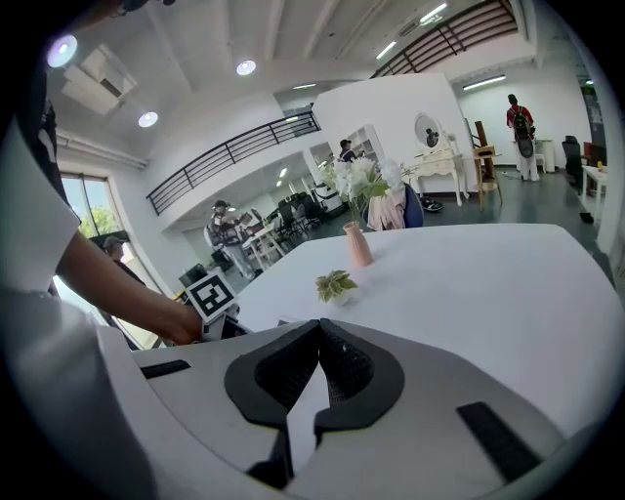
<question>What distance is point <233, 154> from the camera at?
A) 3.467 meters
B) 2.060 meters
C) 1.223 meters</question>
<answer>A)</answer>
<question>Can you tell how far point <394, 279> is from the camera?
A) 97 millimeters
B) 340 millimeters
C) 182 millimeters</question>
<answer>B)</answer>
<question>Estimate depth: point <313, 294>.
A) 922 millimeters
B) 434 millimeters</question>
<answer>B)</answer>
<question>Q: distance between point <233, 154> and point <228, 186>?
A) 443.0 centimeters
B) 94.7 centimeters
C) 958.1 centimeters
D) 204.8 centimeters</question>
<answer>B)</answer>
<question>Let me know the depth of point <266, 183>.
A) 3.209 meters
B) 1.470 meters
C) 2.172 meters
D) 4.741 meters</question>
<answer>D)</answer>
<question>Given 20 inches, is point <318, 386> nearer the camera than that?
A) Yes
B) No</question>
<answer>A)</answer>
